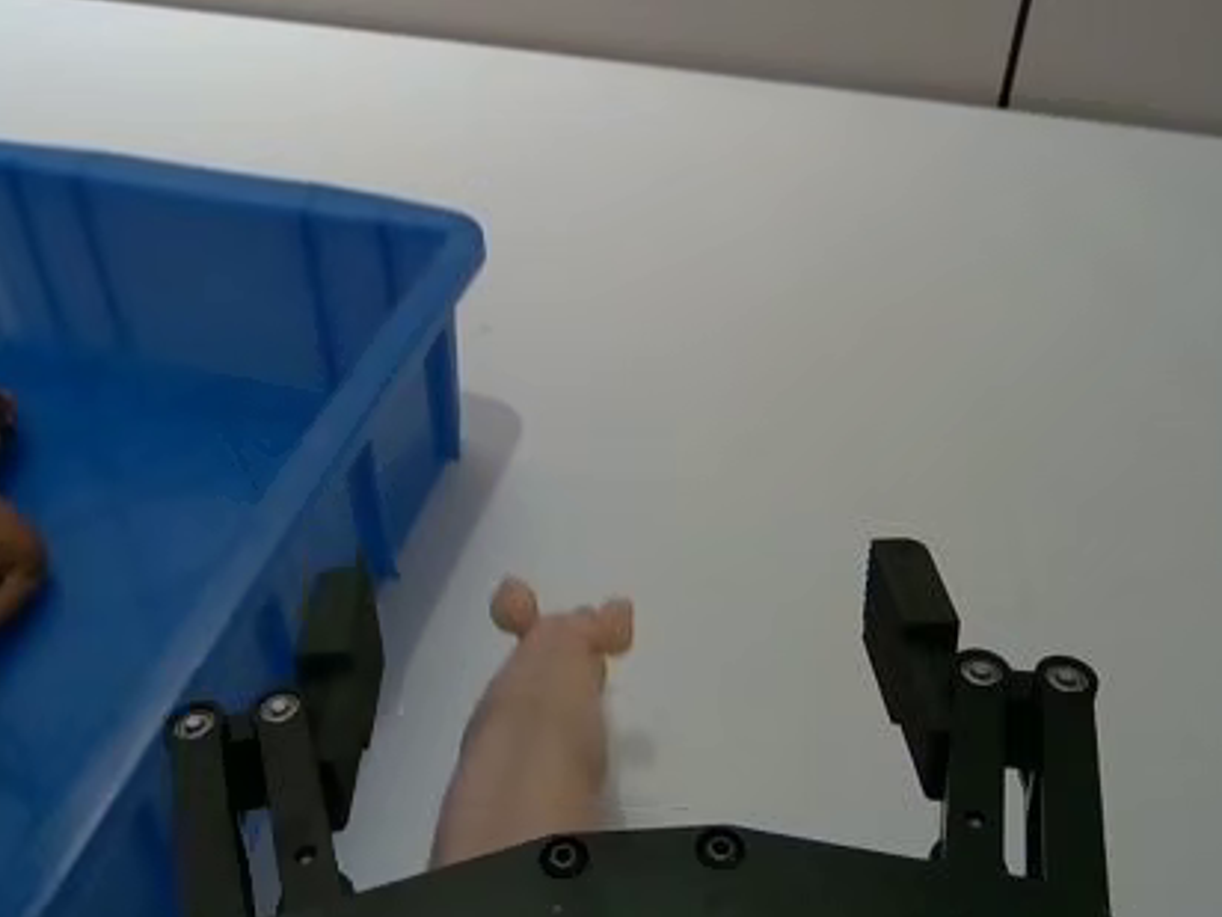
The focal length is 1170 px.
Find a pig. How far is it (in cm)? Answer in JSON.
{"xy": [529, 737], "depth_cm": 21.7}
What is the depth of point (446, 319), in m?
0.29
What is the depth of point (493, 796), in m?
0.20
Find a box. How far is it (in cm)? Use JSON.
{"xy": [372, 218], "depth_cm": 31.9}
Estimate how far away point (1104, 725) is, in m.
0.27
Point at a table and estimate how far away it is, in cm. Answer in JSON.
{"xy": [1069, 351], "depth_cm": 38.2}
